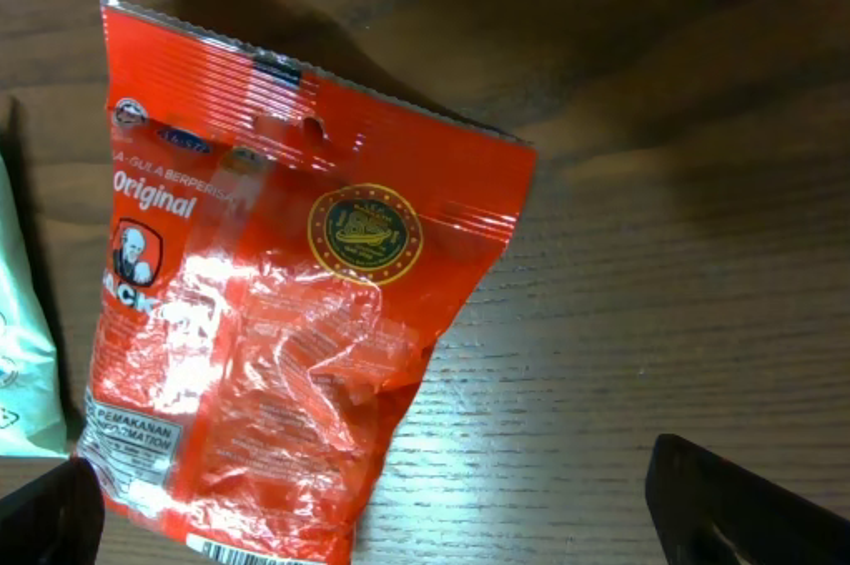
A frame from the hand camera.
Q: Moving forward 20 centimetres, would the gripper's fingertips go farther than the red snack bag at (x=320, y=205)?
A: Yes
Q: Is the red snack bag at (x=320, y=205) positioned right of where the gripper is?
A: No
